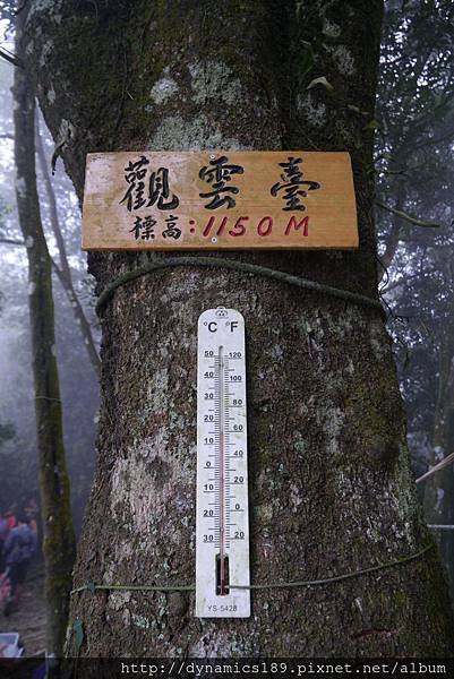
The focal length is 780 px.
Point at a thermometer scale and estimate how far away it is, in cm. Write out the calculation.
Location: (221, 469)
Endpoints: (221, 308), (223, 616)
Size in pixels = √((223 - 221)² + (616 - 308)²) = 308 px
Actual size ≈ 40.0 cm
Depth = focal length · actual size / size in pixels = 780 · 40.0 / 308 = 101.3 cm
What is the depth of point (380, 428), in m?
1.054
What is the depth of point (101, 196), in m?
1.121
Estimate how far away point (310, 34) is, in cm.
120.4
